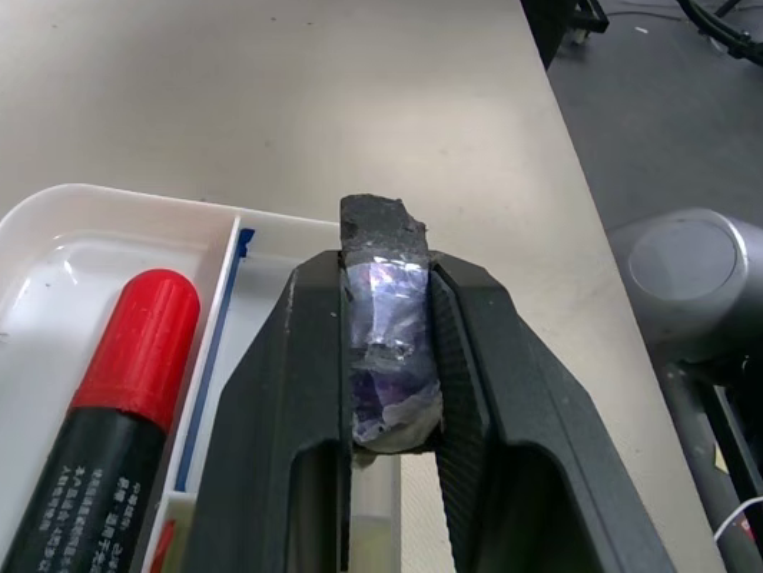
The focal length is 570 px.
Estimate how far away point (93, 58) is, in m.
0.196
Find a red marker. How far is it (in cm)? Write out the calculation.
Pixel: (89, 502)
Endpoints: (68, 413), (160, 452)
Size in pixels = sqrt((160 - 68)^2 + (452 - 413)^2) = 100 px
Real size: about 1.9 cm
Distance from the camera = focal length * real size / size in pixels = 570 * 1.9 / 100 = 10.8 cm
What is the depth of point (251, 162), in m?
0.172
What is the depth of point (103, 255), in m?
0.146
